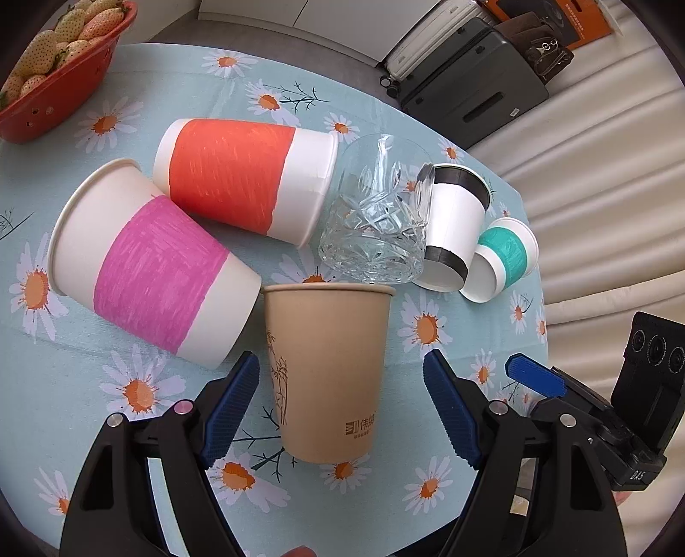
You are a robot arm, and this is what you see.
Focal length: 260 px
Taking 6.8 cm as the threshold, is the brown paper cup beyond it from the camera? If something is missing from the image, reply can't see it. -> yes
